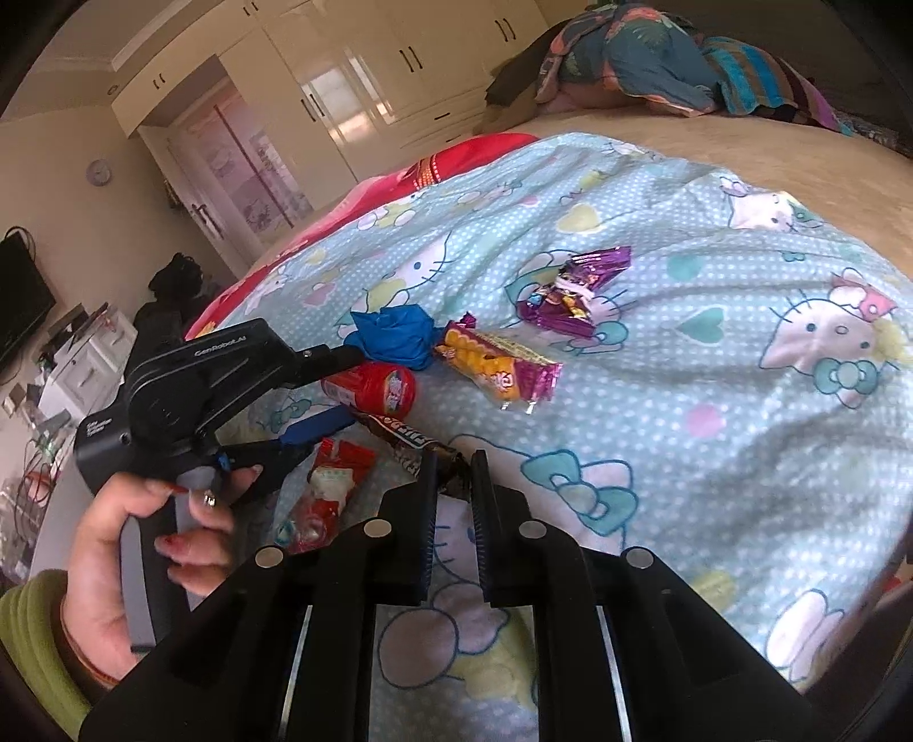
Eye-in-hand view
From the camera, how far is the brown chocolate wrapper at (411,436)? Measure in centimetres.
Along the camera's viewing axis, the brown chocolate wrapper at (411,436) is 14.8cm out.
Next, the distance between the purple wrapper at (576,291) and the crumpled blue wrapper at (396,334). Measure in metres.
As the crow flies, the purple wrapper at (576,291) to the crumpled blue wrapper at (396,334) is 0.112m.
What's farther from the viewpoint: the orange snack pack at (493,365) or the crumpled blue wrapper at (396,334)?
As for the orange snack pack at (493,365) and the crumpled blue wrapper at (396,334), the farther away is the crumpled blue wrapper.
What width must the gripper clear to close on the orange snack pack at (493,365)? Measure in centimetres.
For the orange snack pack at (493,365), the width is 2.6cm.
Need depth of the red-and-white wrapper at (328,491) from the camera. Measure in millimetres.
Relative to the camera, the red-and-white wrapper at (328,491) sits at a depth of 155mm.
